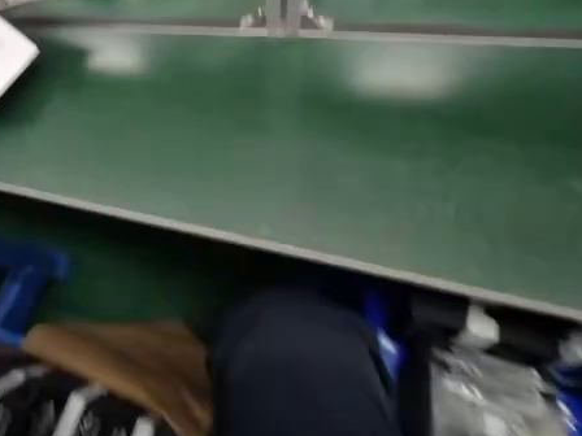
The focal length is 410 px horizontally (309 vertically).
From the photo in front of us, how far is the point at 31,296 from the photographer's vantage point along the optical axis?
0.859 metres

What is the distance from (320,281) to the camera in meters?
0.417

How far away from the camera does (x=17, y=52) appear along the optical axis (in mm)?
356

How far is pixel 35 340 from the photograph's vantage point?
26.76 inches
